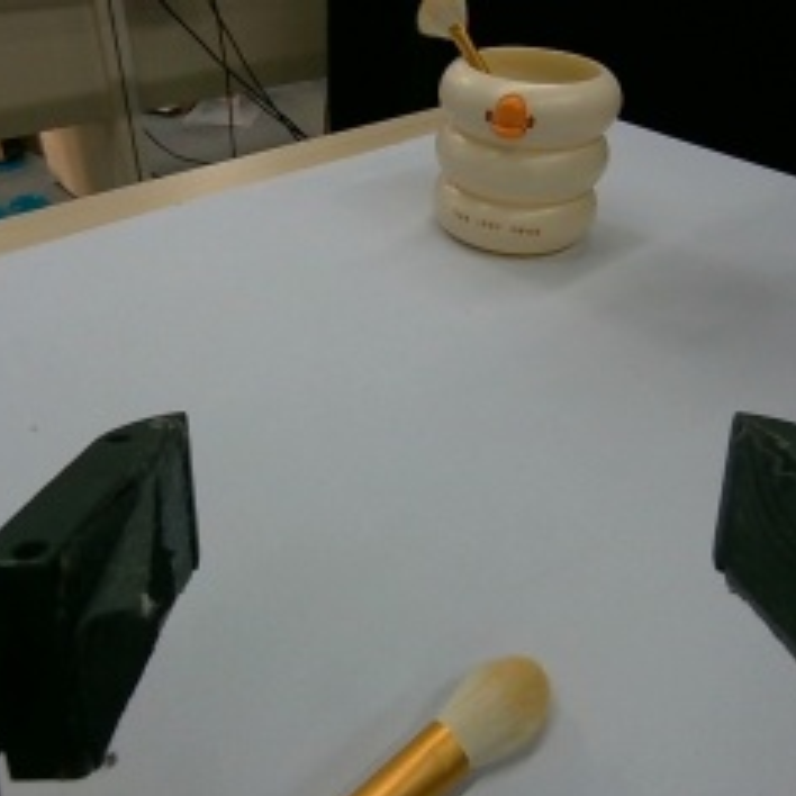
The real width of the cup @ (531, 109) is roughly 9.7 cm.
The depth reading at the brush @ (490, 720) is 20.3 cm.
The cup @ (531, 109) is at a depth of 38.5 cm.
